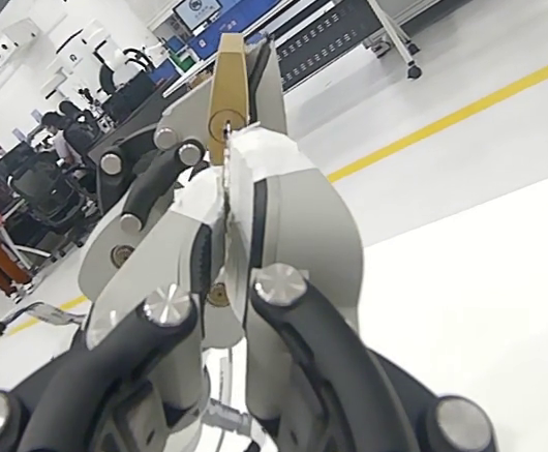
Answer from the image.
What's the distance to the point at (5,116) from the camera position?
19.1 ft
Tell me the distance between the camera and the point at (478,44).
8.4 ft
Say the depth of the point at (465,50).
8.6 ft
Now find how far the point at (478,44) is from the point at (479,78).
1.2 ft
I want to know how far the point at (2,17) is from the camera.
17.8 ft
